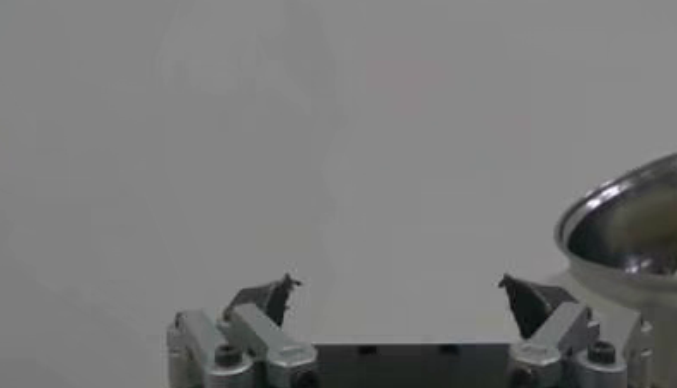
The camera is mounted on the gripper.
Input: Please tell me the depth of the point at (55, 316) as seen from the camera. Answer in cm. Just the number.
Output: 64.6
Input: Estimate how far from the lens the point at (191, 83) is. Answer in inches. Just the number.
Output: 24.3
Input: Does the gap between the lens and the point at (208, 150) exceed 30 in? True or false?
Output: false
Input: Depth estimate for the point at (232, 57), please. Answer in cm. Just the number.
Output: 61.7
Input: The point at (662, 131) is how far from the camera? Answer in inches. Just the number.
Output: 25.8
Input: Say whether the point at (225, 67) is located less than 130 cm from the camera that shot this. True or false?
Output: true
